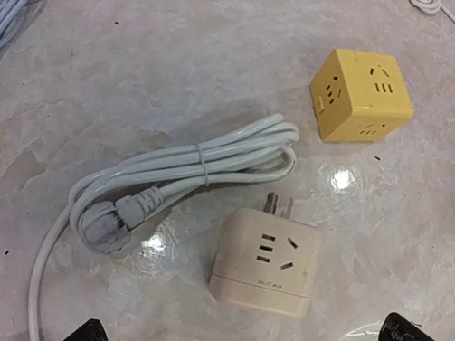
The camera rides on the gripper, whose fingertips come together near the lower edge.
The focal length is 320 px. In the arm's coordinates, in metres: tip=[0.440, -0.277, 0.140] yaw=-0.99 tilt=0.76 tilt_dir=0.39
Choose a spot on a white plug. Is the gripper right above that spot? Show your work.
White plug: pixel (265, 267)
Spot straight below the gripper: (211, 302)
Offset right in the image ≈ 0.026 m
Offset up in the image ≈ 0.025 m
Image right, in the arm's axes = (cos(yaw), sin(yaw)) = (cos(-0.99), sin(-0.99)) = (0.549, -0.836)
Image up, in the arm's axes = (-sin(yaw), cos(yaw)) = (0.836, 0.549)
Move = offset right × image right + offset up × image up = 0.026 × (0.549, -0.836) + 0.025 × (0.836, 0.549) = (0.035, -0.008) m
Goal = tip + move = (0.440, -0.277) + (0.035, -0.008) = (0.475, -0.285) m
Length of the move = √(0.035² + (-0.008)²) = 0.036 m
Lined up (within 0.02 m)? 0.036 ≥ 0.02, so no
